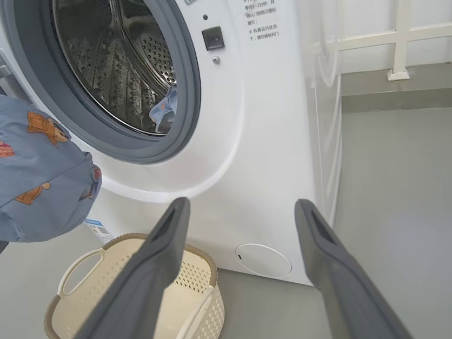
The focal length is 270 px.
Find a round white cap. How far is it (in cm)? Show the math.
Pixel: (264, 260)
Opposite edges: (234, 252), (292, 269)
Span in the image = √((292 − 234)² + (269 − 252)²) = 60 px
True span ≈ 11.3 cm
Distance = focal length × true span / span in the image = 270 × 11.3 / 60 = 50.9 cm
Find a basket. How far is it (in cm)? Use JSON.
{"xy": [191, 286], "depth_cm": 58.9}
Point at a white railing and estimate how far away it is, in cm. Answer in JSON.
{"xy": [430, 31], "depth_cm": 87.8}
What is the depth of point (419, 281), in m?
0.471
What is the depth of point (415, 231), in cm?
55.3
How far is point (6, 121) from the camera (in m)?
0.270
